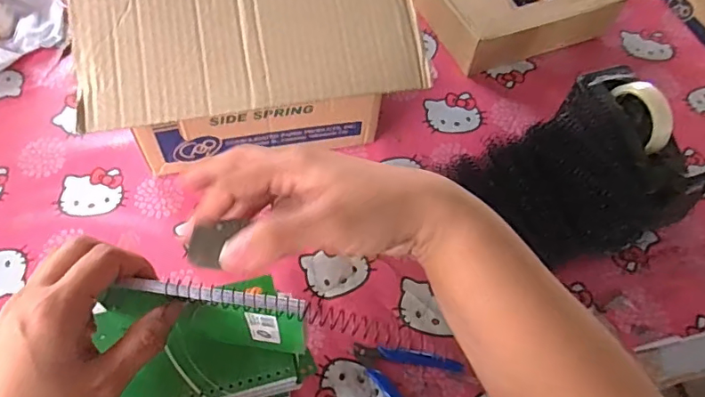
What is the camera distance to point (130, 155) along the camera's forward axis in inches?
26.82

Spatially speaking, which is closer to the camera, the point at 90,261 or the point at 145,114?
the point at 90,261

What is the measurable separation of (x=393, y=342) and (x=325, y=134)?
0.916ft

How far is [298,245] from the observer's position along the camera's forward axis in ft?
0.843

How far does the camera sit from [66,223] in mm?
629

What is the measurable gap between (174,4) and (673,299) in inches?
24.76

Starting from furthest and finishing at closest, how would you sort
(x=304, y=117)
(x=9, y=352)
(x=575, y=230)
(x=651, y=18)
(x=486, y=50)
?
(x=651, y=18), (x=486, y=50), (x=304, y=117), (x=575, y=230), (x=9, y=352)

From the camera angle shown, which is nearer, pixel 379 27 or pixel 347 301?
pixel 379 27

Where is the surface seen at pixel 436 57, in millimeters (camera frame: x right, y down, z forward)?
(129, -220, 807)

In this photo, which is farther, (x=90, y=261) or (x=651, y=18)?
(x=651, y=18)

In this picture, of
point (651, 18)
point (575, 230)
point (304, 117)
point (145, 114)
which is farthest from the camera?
point (651, 18)

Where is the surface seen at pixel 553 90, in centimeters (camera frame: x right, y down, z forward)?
(29.9, -16.2, 78.3)

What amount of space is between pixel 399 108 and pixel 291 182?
1.629ft

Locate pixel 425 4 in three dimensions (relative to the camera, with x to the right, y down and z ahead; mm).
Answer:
(114, -311, 828)

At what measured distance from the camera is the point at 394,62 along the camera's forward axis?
1.449 ft

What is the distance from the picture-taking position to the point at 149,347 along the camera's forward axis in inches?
10.55

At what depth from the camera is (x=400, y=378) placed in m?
0.556

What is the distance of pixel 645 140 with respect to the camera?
634 millimetres

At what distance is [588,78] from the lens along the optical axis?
679mm

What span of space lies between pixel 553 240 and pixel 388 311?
20.6 cm

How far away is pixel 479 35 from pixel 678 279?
15.89 inches

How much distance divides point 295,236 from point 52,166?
558 mm
